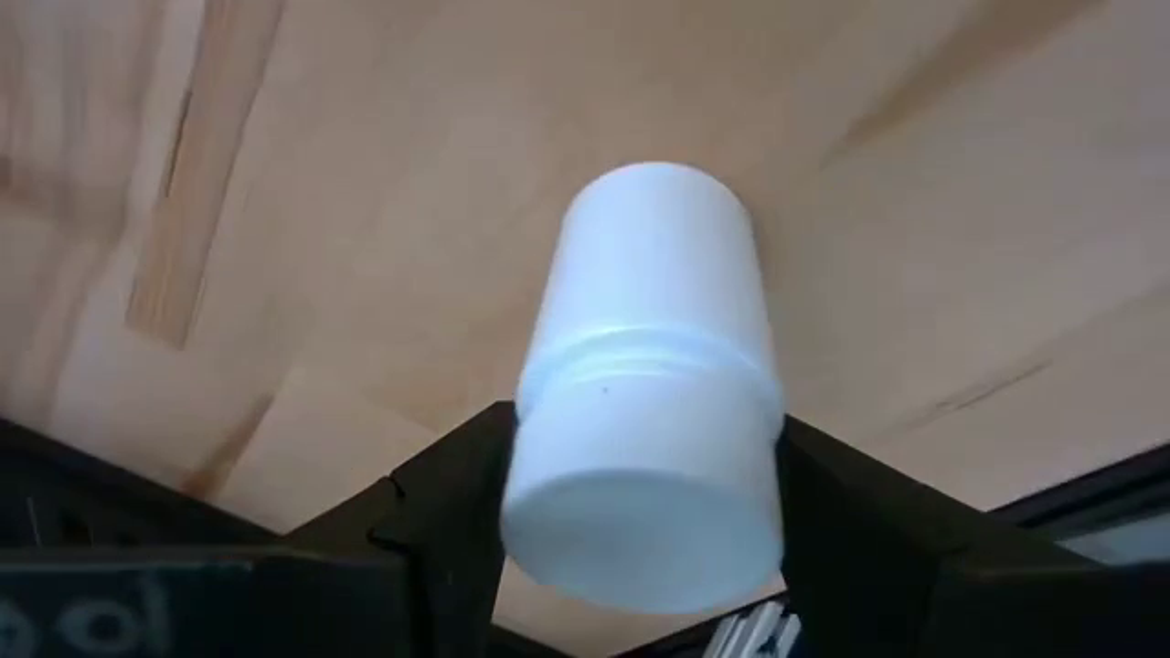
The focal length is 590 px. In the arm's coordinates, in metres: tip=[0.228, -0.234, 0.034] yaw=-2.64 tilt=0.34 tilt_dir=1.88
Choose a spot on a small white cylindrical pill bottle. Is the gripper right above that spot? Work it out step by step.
Small white cylindrical pill bottle: pixel (638, 456)
Spot straight below the gripper: (644, 437)
Gap right in the image ≈ -0.002 m
Gap up in the image ≈ 0.027 m, after correcting for the viewing angle (in raw pixels, the point is below the landing spot)
Image right, in the arm's axes = (cos(yaw), sin(yaw)) = (cos(-2.64), sin(-2.64)) = (-0.877, -0.481)
Image up, in the arm's axes = (-sin(yaw), cos(yaw)) = (0.481, -0.877)
Move = gap right × image right + gap up × image up = -0.002 × (-0.877, -0.481) + 0.027 × (0.481, -0.877) = (0.015, -0.023) m
Goal = tip + move = (0.228, -0.234) + (0.015, -0.023) = (0.243, -0.257) m
Distance to move = √(0.015² + (-0.023)²) = 0.027 m
Lined up (within 0.02 m)? 0.027 ≥ 0.02, so no
